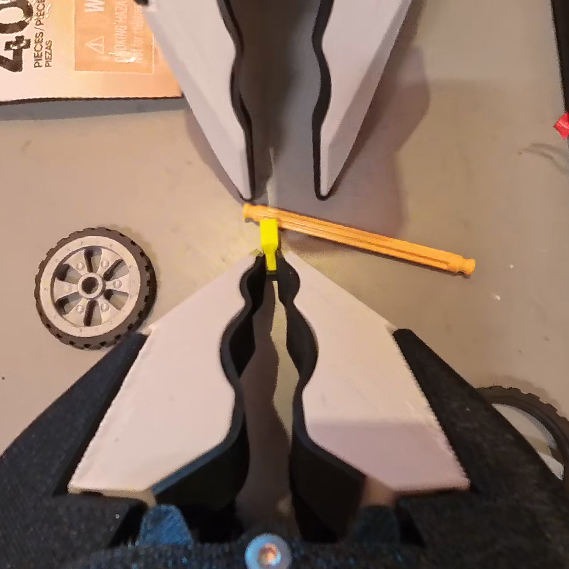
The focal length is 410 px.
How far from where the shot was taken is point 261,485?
0.458 feet

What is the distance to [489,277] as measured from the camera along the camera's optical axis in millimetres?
151

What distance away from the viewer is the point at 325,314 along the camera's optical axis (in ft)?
0.332

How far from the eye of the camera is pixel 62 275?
158mm

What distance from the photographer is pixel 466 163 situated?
161 millimetres

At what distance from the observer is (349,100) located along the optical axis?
124 mm

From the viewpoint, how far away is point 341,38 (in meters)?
0.115

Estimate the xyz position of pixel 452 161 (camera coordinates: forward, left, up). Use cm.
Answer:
(16.1, -6.5, 4.7)

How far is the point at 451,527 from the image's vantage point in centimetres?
5.7

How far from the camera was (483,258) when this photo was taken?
0.153m
